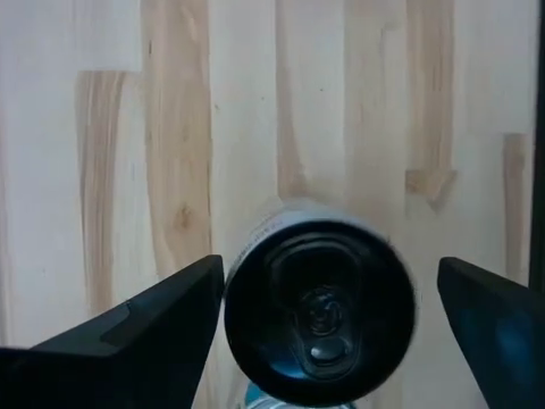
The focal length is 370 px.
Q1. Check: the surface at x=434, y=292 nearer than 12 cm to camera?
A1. no

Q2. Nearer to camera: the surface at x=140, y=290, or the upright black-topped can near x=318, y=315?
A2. the upright black-topped can near x=318, y=315

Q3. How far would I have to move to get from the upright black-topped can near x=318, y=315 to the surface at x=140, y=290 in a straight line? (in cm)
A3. approximately 18.6 cm

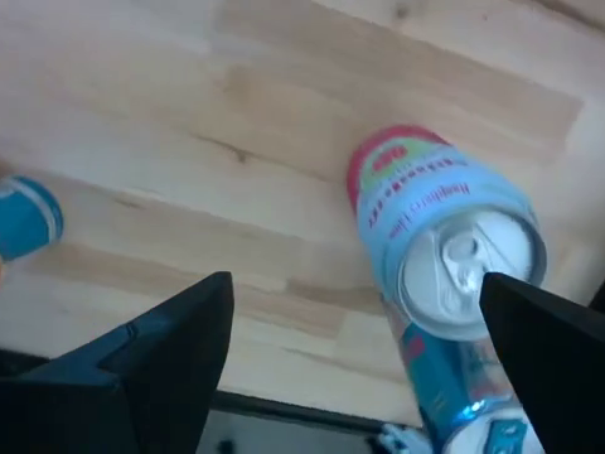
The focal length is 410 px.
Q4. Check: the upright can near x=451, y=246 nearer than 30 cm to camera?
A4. yes

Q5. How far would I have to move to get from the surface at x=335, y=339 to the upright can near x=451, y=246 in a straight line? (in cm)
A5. approximately 19.0 cm

